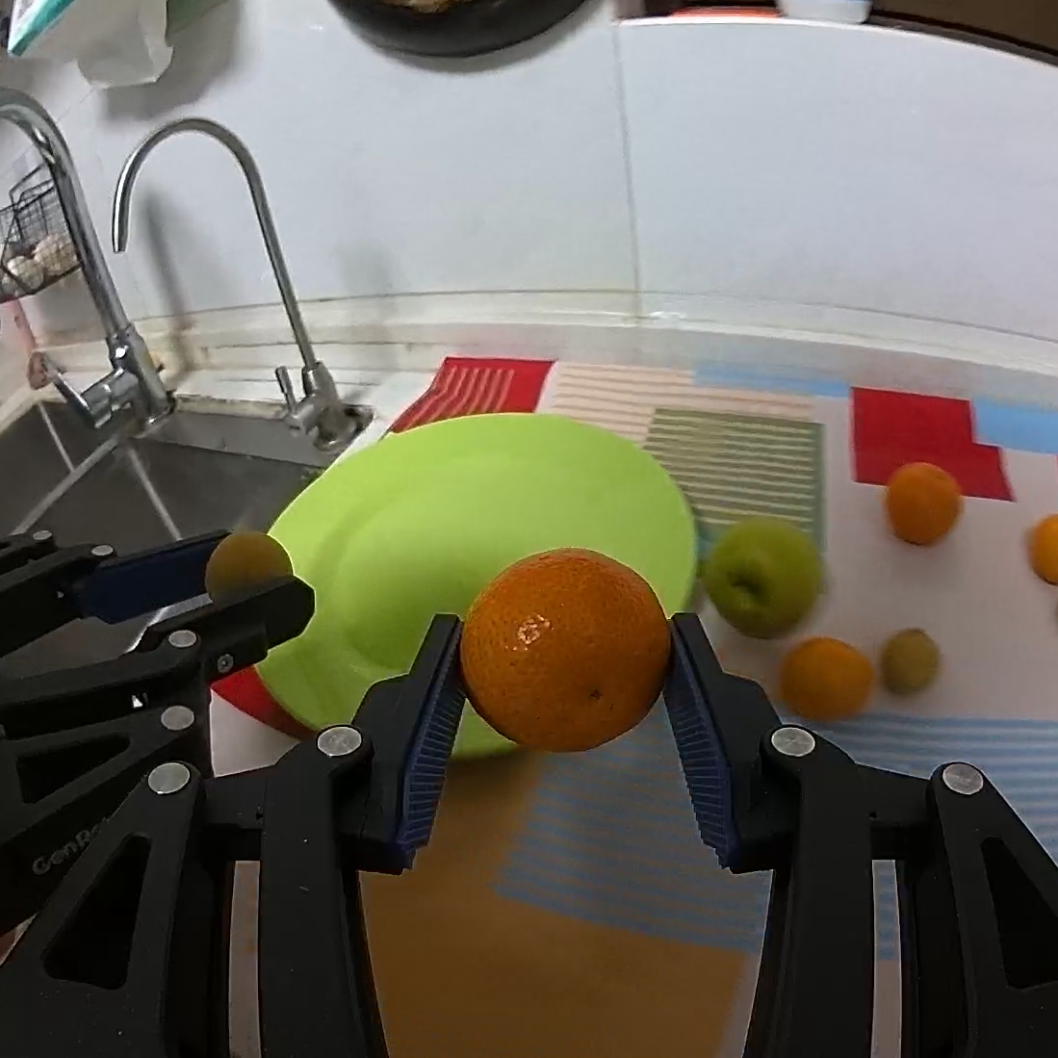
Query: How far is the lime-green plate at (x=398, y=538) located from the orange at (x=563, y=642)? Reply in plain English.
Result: roughly 0.223 m
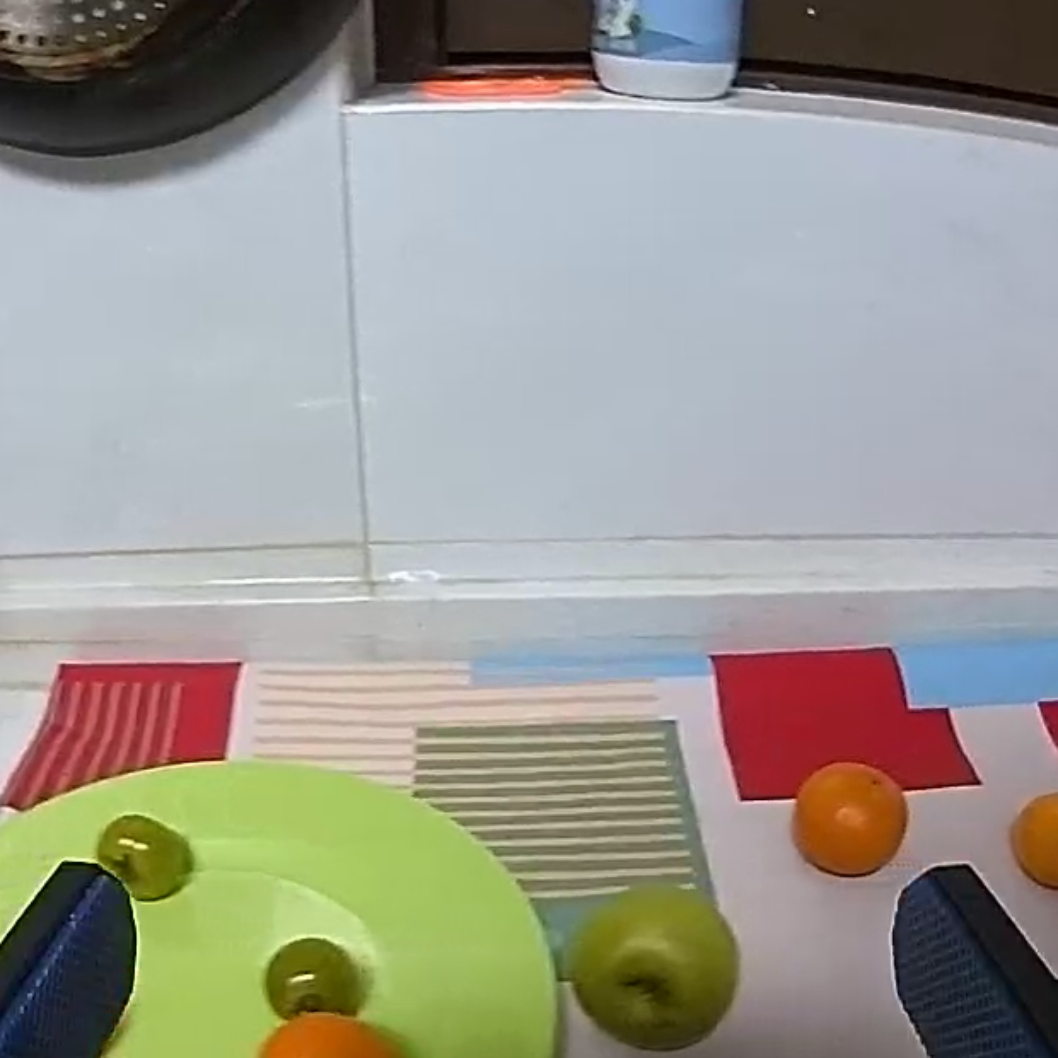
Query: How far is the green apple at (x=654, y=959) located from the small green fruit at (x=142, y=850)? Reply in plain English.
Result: roughly 0.174 m
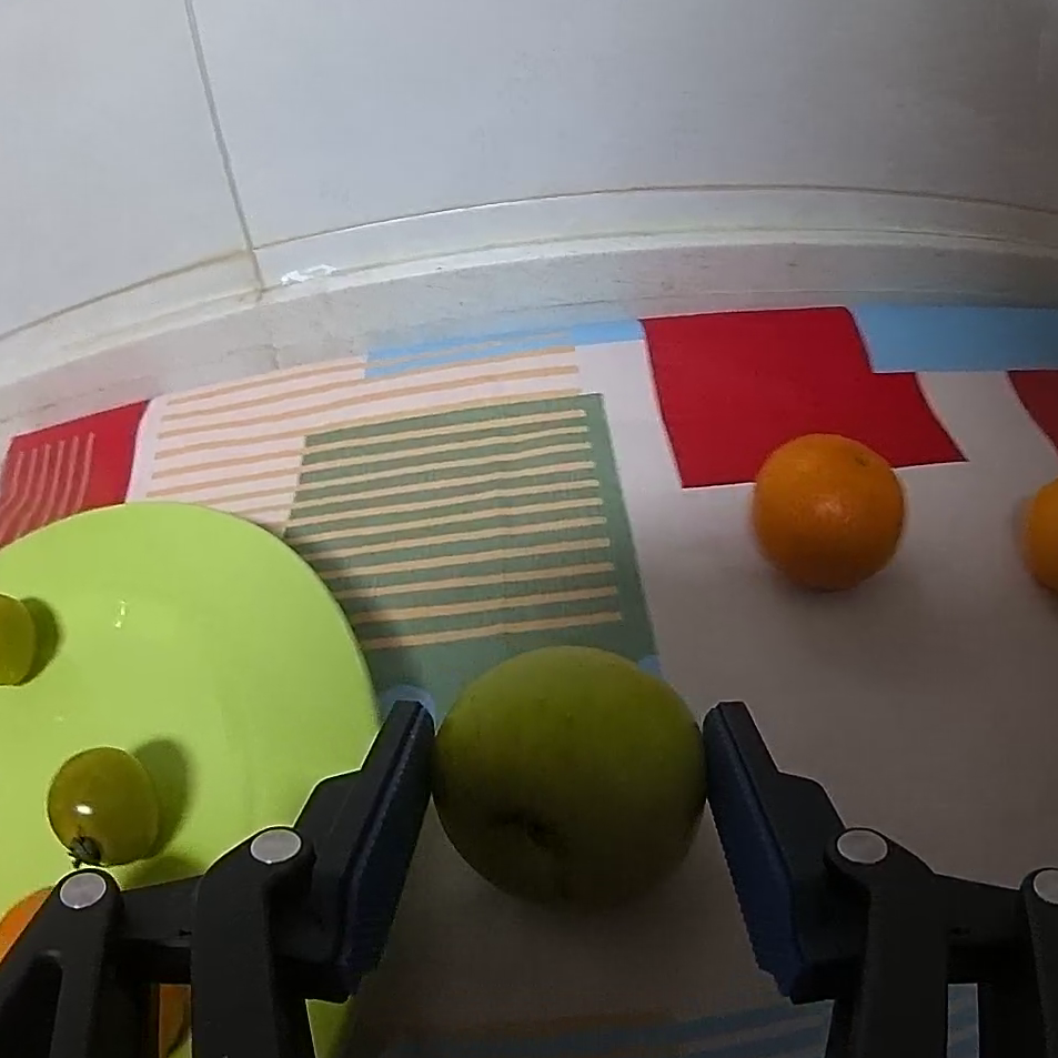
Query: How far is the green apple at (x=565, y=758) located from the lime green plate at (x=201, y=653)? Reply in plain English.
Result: roughly 0.115 m
